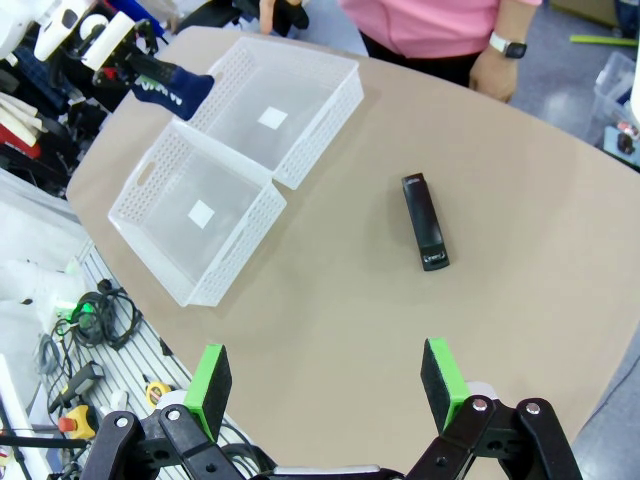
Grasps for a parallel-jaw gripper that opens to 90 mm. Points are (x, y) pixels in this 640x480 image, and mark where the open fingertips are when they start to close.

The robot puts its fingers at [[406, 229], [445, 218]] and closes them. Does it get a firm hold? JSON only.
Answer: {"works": true}

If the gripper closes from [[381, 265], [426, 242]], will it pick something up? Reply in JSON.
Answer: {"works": false, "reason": "finger_hits_object"}

